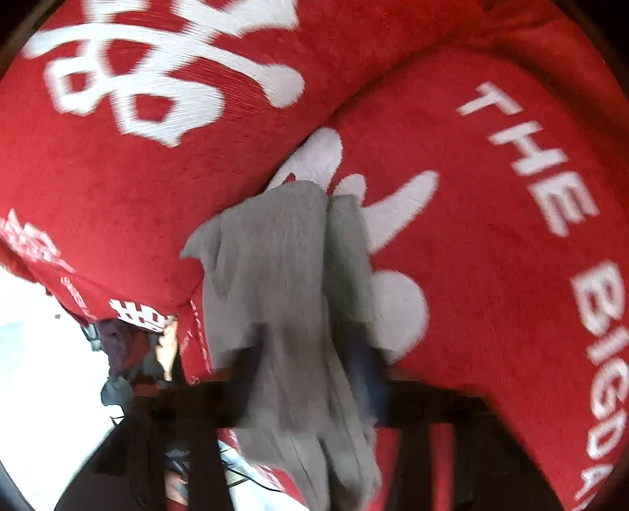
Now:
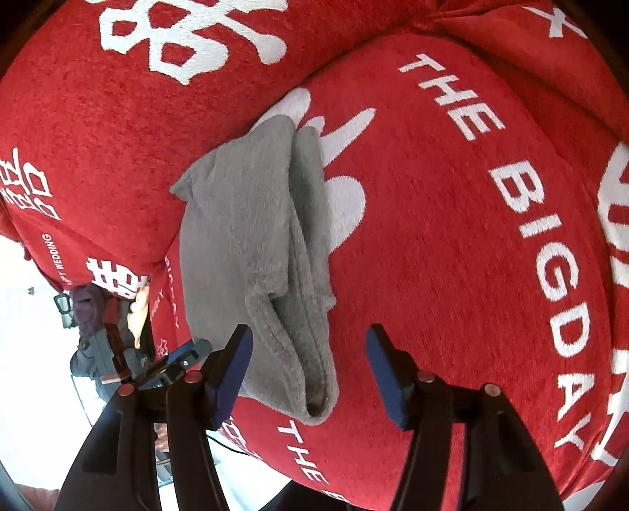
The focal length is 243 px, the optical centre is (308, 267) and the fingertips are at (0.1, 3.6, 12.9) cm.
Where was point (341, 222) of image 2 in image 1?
[395, 336]
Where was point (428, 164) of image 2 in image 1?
[505, 271]
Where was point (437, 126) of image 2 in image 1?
[517, 211]
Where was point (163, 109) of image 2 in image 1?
[154, 176]
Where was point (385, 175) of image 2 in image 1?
[451, 277]
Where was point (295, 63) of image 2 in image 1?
[318, 101]
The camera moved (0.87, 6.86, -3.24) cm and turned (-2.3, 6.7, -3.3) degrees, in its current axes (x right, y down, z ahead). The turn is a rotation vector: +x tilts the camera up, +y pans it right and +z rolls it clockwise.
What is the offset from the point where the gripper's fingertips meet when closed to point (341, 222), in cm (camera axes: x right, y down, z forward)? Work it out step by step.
Match in image 1: (395, 336)
Lens distortion: small
Corrected for the turn = (395, 336) rotated by (2.3, -6.7, 3.3) degrees = (360, 327)
Disparity in y = 327 - 222 = 105 px
Pixels from centre = 327 - 267 = 60 px
Depth = (focal length * move down - pixels from centre * move ahead) / disparity = (243 * 6.86 - 60 * (-3.24)) / 105 = (1666.98 - (-194.4)) / 105 = 1861.38 / 105 = 17.7 cm
Right of the camera = (x - centre x) * depth / focal length = (341 - 308) * 17.7 / 243 = 2.4 cm
Down from the camera = (y - centre y) * depth / focal length = (222 - 267) * 17.7 / 243 = -3.3 cm
Offset = (right, down, depth) - fingertips = (2.4, -3.3, 17.7) - (0.1, 3.6, 12.9) = (2.3, -6.9, 4.8) cm
Would the fingertips close on that exact spot? no
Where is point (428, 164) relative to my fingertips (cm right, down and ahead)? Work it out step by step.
Match in image 1: (505, 271)
Lens distortion: too large to triangulate
Estimated depth: about 12.8 cm
Right of the camera: about 7.5 cm
Down from the camera: about -6.4 cm
Offset = (right, down, depth) - fingertips = (7.5, -6.4, 12.8) - (0.1, 3.6, 12.9) = (7.4, -10.0, -0.1) cm
Would the fingertips close on that exact spot? no
